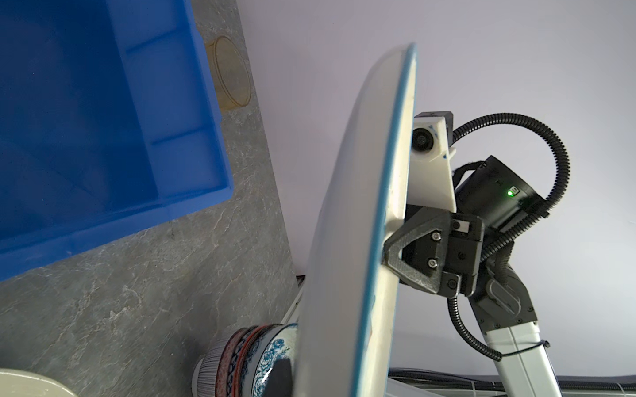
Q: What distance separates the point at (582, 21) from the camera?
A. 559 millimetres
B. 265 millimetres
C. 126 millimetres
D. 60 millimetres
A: A
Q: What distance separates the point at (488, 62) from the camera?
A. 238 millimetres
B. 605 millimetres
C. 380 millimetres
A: B
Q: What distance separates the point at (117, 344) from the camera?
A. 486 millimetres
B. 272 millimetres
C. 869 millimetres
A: B
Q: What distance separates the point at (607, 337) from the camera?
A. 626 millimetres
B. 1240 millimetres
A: A
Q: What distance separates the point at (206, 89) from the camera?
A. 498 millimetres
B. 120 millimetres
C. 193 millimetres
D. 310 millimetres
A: D
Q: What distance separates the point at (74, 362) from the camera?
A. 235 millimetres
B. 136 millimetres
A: A
